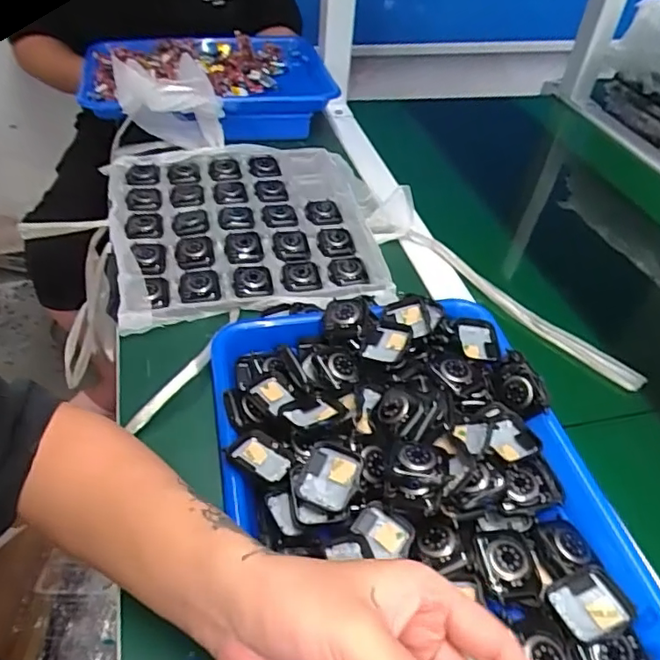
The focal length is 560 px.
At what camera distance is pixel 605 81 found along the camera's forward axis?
0.912 meters

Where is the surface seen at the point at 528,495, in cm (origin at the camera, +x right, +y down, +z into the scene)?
(13.4, 11.1, 37.7)

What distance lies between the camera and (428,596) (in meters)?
0.250

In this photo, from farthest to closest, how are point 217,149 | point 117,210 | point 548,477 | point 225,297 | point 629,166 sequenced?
point 629,166
point 217,149
point 117,210
point 225,297
point 548,477

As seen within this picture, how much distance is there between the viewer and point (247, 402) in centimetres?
41.8

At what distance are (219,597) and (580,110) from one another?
94.7 cm

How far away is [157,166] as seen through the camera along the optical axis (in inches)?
27.61

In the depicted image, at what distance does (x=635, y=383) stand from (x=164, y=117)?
1.982 feet

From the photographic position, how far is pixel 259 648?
0.782 ft

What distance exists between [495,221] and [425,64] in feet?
2.471

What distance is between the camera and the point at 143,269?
55.5cm

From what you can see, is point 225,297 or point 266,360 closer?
point 266,360

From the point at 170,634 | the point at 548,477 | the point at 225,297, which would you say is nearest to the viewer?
the point at 170,634

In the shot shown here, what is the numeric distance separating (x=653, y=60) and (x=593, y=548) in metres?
0.735

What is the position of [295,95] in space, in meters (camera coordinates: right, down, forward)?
(-0.046, -0.314, 0.748)

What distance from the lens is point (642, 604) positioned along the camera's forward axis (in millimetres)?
336

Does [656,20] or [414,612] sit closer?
[414,612]

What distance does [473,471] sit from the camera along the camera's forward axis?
372 mm

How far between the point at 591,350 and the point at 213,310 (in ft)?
1.147

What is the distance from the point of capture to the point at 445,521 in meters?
0.366

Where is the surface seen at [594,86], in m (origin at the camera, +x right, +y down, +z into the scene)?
(0.436, -0.401, 0.923)

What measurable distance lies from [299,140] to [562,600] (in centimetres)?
63.4

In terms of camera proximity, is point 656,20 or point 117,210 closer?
point 117,210
